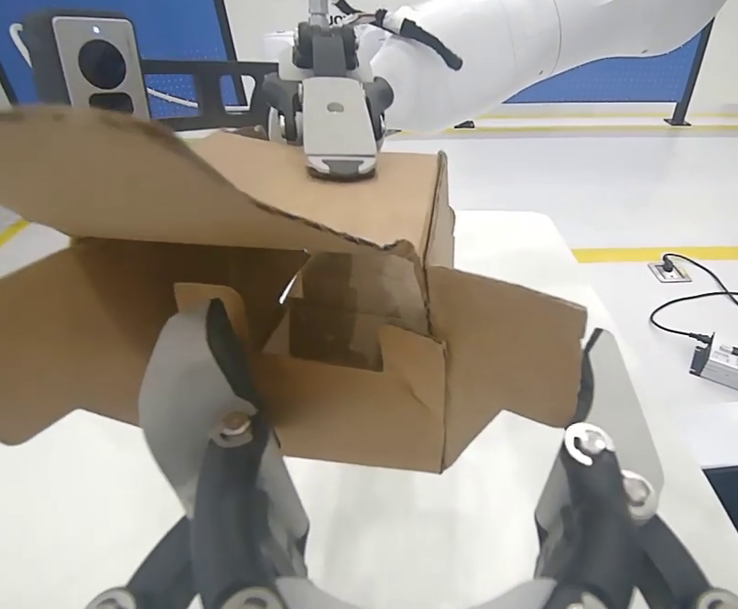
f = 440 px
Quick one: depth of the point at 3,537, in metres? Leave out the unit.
0.303
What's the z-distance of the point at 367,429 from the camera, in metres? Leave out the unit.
0.132
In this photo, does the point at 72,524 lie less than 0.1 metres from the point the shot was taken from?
no
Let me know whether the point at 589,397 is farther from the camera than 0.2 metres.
no
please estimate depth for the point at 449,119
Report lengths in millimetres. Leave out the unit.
328
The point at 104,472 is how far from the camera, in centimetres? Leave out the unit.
34.3
